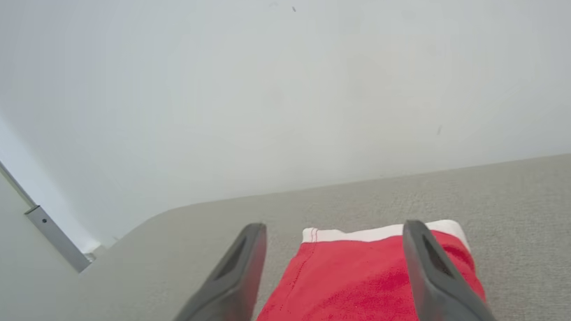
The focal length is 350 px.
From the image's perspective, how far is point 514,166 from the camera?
1.241ft

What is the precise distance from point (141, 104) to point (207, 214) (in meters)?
0.390

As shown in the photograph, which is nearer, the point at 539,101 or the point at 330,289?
the point at 330,289

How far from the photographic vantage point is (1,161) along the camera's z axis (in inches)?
42.35

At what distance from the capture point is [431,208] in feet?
1.175

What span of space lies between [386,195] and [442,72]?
24.9cm

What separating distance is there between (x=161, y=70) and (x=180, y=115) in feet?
0.307

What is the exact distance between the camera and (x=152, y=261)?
1.659 ft

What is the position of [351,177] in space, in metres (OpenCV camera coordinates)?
(0.135, 0.032, 0.692)

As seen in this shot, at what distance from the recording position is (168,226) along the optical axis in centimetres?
61.2

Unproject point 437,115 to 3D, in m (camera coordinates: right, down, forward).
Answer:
(0.260, -0.081, 0.567)

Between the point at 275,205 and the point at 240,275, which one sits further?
the point at 275,205

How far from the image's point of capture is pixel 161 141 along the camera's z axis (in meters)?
0.886

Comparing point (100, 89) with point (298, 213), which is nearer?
point (298, 213)

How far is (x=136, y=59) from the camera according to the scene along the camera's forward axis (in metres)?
0.808

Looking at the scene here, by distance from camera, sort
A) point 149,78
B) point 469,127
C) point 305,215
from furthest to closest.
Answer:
point 149,78, point 469,127, point 305,215

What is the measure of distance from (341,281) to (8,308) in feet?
3.721

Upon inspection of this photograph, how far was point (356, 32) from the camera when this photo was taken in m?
0.578

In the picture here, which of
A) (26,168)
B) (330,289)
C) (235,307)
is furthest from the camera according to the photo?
(26,168)

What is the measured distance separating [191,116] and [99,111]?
27.3cm

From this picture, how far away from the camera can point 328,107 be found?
0.655 metres

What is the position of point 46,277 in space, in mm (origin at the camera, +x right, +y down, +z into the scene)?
(-725, 358, 1107)

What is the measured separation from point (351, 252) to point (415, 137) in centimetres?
39.5
